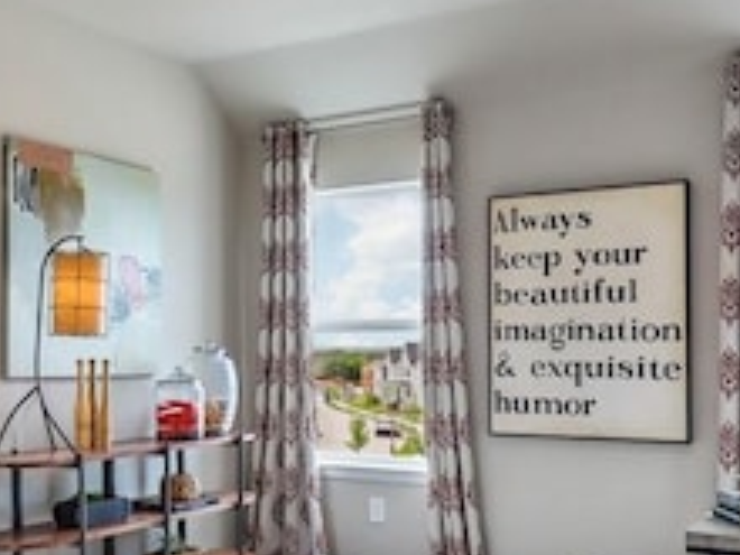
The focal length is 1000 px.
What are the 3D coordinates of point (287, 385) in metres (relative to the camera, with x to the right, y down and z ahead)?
(-0.45, 0.57, 5.18)

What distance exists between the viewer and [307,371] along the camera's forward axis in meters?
5.17

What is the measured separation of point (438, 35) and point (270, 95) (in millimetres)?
996

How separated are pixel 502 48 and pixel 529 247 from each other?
35.2 inches

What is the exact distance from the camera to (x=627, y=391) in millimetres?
4506

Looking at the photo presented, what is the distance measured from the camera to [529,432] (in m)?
4.69

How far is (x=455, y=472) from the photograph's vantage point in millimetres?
4759

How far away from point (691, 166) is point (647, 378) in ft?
3.00

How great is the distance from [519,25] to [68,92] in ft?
6.45

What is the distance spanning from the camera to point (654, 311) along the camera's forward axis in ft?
14.7

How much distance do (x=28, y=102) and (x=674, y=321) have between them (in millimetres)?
2878

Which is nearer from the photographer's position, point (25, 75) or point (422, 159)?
point (25, 75)

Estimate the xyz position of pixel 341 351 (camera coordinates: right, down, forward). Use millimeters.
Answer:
(-172, 401, 5334)

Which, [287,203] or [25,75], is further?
[287,203]

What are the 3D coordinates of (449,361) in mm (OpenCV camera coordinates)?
(353, 407, 4812)

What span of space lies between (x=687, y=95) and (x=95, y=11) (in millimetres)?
2537

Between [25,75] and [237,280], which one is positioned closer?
[25,75]

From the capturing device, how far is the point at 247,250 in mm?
5457

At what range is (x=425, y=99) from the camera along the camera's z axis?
16.4 ft

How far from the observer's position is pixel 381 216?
17.5 ft

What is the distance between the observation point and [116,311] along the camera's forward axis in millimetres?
4472
